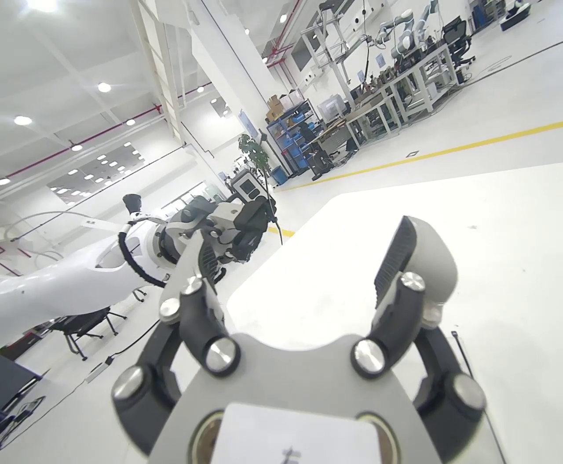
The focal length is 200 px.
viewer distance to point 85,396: 215.6 cm
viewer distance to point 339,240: 54.2 cm
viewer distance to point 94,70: 430.2 cm
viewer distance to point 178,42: 454.8 cm
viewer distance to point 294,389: 5.2 cm
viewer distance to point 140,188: 597.2 cm
